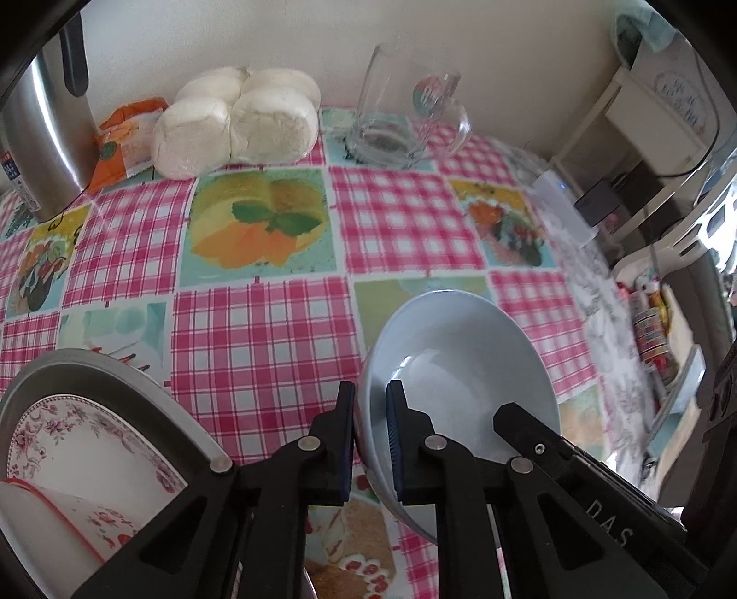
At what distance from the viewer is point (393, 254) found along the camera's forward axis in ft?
0.689

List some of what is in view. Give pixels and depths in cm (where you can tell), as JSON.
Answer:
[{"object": "black handle", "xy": [74, 57]}, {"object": "pale blue round ceramic bowl", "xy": [465, 369], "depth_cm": 14.8}, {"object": "clear glass mug", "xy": [396, 125]}]

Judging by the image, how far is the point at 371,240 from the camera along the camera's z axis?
21.0 cm

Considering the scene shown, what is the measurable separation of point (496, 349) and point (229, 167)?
25.8 cm

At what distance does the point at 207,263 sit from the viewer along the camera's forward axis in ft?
0.569

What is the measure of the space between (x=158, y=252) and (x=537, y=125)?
597mm

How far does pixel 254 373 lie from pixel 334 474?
0.346 feet

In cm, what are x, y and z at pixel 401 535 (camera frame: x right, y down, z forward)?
(2.1, 13.8, 13.8)

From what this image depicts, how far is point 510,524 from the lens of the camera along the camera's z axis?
0.051m

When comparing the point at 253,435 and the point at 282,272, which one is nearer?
the point at 253,435

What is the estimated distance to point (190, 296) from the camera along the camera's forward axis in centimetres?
16.3

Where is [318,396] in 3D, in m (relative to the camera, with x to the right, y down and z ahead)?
(-0.029, 0.047, 0.162)

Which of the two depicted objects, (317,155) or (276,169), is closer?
(276,169)

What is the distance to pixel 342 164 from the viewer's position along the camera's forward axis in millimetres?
244

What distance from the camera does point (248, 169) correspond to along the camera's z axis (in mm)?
213

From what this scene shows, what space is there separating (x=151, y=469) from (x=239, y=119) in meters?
0.238

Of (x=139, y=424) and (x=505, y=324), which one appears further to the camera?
(x=505, y=324)

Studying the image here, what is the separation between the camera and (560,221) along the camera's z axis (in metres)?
0.311
